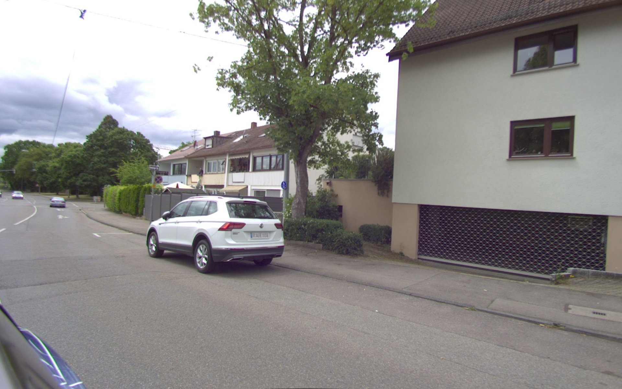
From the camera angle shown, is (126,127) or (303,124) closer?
(303,124)

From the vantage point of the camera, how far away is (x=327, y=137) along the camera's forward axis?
14851mm

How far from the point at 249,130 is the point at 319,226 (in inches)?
1026

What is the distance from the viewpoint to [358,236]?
994cm

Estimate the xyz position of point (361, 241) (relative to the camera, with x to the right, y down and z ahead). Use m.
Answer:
(1.70, 1.46, 9.99)

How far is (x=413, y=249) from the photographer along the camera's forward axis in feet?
41.0

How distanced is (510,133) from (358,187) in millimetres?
6665

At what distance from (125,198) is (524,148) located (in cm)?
2981

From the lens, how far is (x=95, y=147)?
239ft

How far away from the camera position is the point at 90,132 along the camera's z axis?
2910 inches

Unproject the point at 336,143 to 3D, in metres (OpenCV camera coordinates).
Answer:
(1.35, -2.19, 14.53)

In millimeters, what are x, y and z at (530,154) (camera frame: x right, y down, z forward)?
(7147, -1201, 10284)

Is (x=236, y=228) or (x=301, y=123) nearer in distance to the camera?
(x=236, y=228)

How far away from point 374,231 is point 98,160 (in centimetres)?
7598

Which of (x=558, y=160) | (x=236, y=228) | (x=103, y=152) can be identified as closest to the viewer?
(x=236, y=228)

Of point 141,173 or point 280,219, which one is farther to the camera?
point 141,173

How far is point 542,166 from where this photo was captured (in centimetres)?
1007

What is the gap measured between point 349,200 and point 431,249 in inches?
169

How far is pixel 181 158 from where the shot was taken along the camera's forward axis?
3771cm

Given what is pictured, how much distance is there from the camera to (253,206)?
26.8 feet

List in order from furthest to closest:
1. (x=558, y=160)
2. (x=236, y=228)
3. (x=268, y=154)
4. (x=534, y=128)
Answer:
1. (x=268, y=154)
2. (x=534, y=128)
3. (x=558, y=160)
4. (x=236, y=228)

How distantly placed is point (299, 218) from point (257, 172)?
15.7m

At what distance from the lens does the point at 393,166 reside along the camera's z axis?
13.1 m
